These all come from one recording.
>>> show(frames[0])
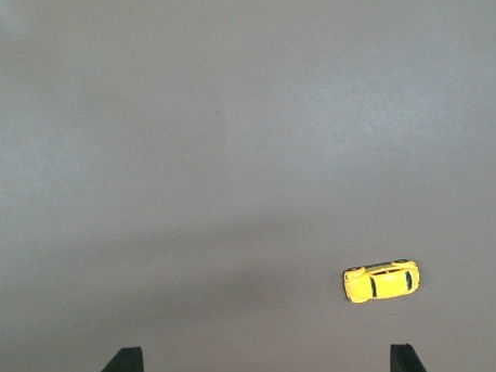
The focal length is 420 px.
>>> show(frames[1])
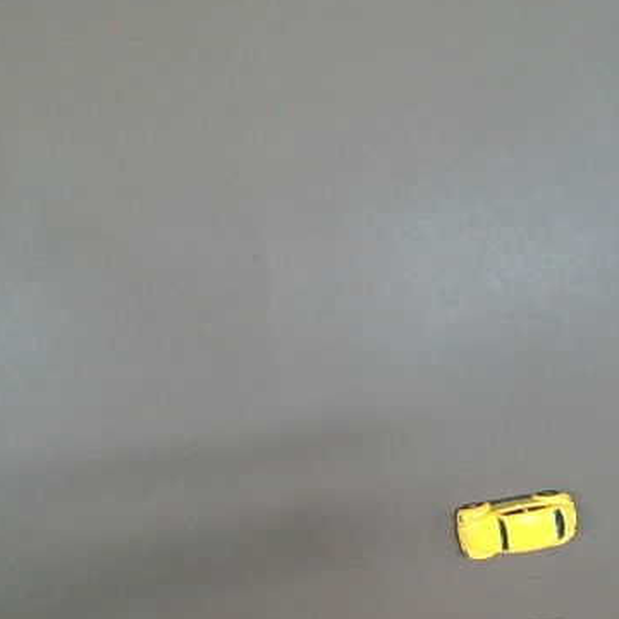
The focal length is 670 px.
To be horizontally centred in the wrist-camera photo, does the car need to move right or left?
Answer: Left
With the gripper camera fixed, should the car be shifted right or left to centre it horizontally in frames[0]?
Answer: Left
